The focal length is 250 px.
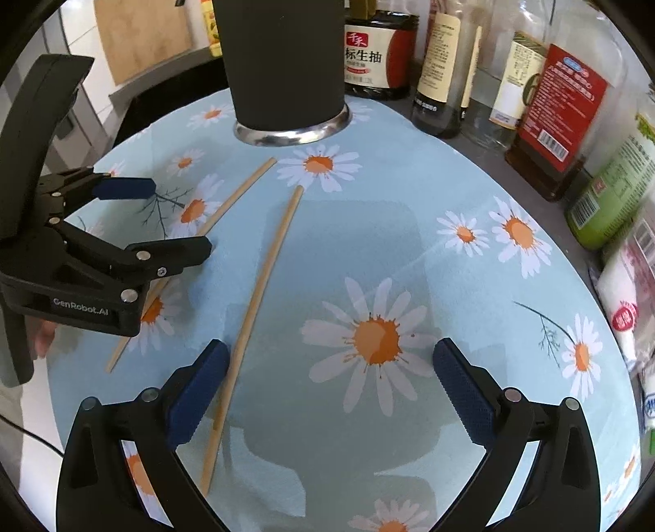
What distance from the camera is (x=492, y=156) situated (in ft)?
0.629

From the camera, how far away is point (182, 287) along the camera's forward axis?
13.2 cm

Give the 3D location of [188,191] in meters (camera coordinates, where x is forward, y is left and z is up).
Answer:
(0.172, 0.110, 0.064)

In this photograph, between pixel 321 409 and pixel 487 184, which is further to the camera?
pixel 487 184

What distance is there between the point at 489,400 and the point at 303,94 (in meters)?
0.217

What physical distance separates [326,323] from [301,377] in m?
0.028

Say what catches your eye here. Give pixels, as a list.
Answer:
- holder stand sauce bottles (381, 53)

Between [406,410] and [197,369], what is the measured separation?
0.091m

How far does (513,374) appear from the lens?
10.1 cm

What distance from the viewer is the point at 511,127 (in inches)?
6.31

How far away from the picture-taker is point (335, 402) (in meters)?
0.103

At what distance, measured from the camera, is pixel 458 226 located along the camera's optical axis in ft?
0.483

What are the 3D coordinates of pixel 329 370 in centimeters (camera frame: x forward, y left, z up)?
(11.0, -0.1, -4.5)

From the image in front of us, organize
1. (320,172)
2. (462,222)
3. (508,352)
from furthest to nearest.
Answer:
1. (320,172)
2. (462,222)
3. (508,352)

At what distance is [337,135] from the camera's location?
0.198 m

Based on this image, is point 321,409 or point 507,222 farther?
point 507,222

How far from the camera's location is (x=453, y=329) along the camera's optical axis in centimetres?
11.7

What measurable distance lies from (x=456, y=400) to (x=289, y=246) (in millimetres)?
115
